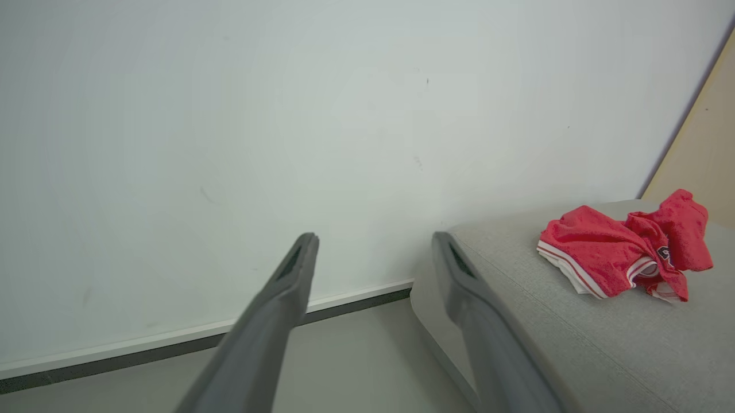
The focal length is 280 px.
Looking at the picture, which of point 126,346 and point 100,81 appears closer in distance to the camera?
point 100,81

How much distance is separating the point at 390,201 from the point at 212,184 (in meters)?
0.36

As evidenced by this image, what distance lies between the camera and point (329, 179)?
0.56 metres

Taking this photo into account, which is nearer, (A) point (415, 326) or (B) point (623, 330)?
(B) point (623, 330)

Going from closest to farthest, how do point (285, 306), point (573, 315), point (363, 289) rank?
point (285, 306), point (573, 315), point (363, 289)

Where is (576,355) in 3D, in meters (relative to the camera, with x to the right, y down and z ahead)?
(0.284, 0.185, 0.367)

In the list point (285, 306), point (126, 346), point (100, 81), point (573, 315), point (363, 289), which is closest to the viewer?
point (285, 306)

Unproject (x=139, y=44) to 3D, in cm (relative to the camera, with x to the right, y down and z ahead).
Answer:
(-29.2, -22.4, 34.3)

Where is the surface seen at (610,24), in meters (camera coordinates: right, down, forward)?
(0.634, -0.509, 0.689)

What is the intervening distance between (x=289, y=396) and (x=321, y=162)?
1.535 ft

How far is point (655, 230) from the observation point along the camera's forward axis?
398mm

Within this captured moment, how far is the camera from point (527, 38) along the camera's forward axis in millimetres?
601

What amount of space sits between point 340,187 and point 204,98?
275 mm

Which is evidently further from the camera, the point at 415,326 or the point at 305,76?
the point at 415,326

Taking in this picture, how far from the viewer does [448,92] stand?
58.1 cm

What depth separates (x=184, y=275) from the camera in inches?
20.16

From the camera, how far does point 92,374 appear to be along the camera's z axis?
1.674ft

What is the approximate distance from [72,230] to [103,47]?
0.27m

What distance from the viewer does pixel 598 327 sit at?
14.77 inches

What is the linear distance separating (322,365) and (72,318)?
0.47 metres

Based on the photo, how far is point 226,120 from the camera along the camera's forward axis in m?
0.43

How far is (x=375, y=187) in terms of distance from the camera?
612 millimetres

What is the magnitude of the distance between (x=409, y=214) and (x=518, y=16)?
0.48 meters
